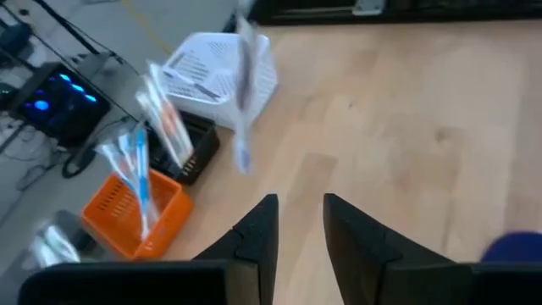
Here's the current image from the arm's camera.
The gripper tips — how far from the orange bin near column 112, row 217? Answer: 44.5 cm
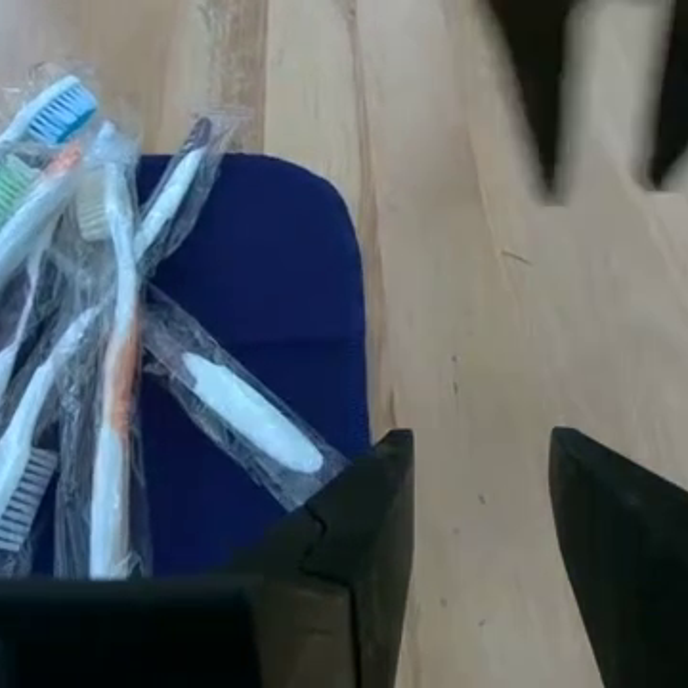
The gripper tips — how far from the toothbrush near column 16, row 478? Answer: 14.6 cm
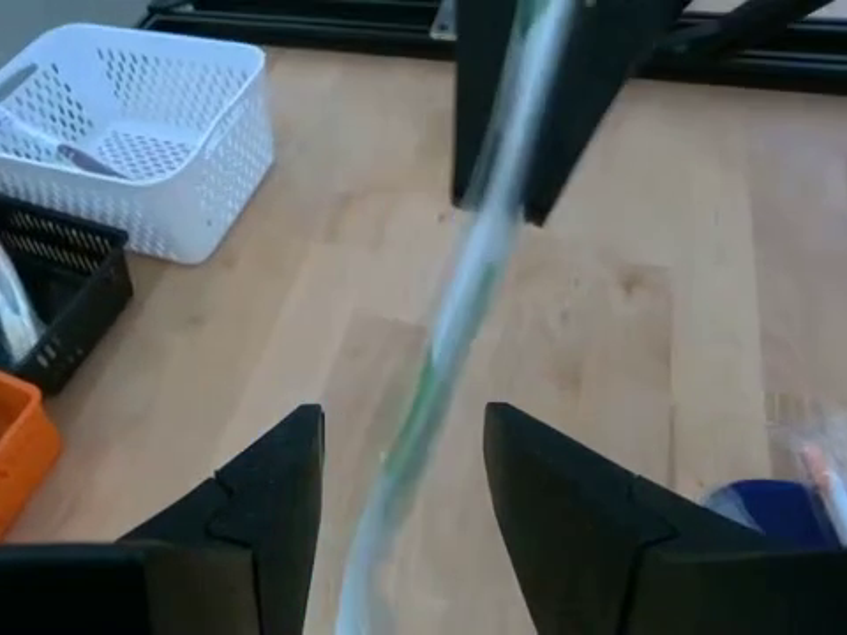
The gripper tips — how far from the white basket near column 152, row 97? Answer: 44.7 cm
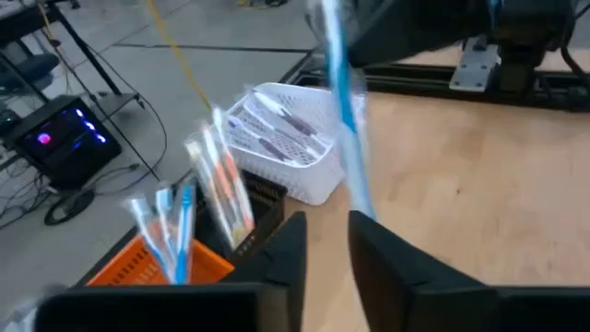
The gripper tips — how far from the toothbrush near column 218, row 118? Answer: 32.5 cm
